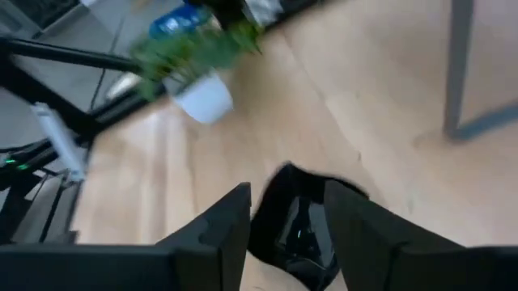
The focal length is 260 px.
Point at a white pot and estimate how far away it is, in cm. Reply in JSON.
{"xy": [204, 99], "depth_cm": 34.6}
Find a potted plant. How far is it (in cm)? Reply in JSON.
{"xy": [182, 57], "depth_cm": 30.7}
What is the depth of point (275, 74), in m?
0.388
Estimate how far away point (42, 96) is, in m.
0.452
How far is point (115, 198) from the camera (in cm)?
39.1
